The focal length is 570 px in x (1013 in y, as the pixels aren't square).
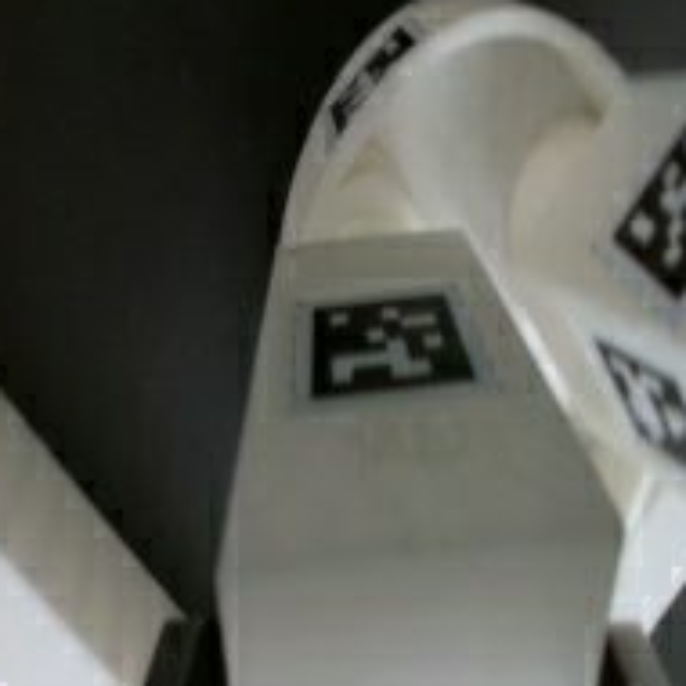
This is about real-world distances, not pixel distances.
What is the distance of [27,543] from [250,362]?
59 mm

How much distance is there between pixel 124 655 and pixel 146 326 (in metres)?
0.048

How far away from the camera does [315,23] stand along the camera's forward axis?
0.143 m

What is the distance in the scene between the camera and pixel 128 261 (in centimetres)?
15.0

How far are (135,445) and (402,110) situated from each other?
0.293 ft

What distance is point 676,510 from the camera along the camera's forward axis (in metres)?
0.152

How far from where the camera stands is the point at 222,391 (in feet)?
0.527

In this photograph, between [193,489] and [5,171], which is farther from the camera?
[193,489]

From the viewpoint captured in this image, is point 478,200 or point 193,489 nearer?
point 478,200

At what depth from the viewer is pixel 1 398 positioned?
0.499 ft

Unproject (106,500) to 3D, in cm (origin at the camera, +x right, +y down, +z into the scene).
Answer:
(-6.6, 2.5, 16.2)

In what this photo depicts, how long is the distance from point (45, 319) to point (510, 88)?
4.81 inches

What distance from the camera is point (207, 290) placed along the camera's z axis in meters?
0.154

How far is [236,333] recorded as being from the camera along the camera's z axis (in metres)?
0.157

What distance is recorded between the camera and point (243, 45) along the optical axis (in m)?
0.142

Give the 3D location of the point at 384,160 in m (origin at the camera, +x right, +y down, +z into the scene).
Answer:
(0.010, -0.025, 0.139)

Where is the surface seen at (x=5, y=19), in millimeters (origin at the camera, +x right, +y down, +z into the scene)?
(-78, -42, 135)

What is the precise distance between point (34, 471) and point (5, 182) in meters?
0.041

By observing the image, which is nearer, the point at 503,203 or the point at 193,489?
the point at 503,203

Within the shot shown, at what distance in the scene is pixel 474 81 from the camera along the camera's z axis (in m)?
0.136
